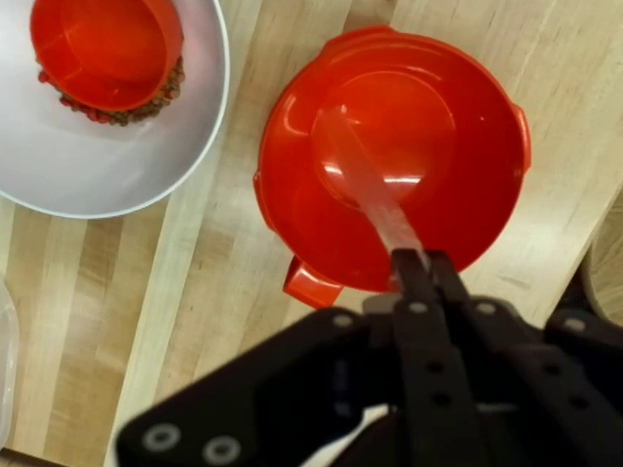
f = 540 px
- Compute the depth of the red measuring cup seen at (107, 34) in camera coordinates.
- Its depth is about 31.6 centimetres.
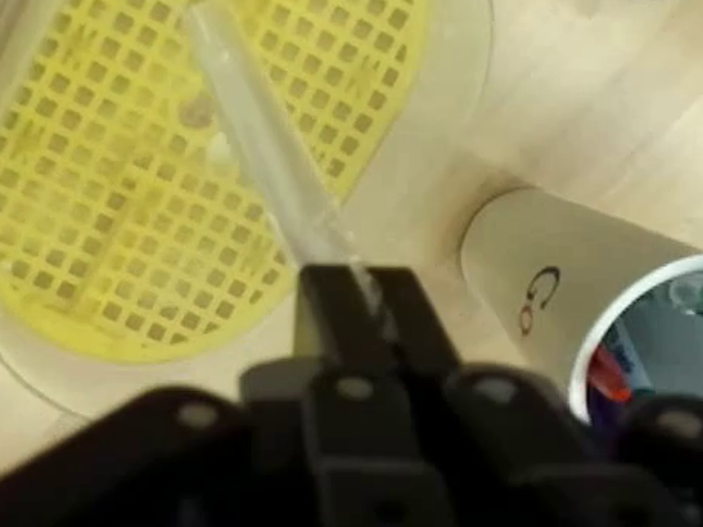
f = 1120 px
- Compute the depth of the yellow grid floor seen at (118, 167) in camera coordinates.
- Its depth is about 44.5 centimetres.
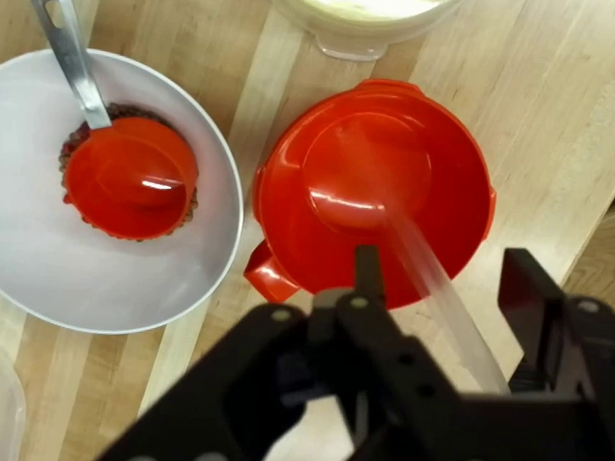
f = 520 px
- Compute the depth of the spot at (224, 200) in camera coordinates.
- Its depth is about 34.4 centimetres.
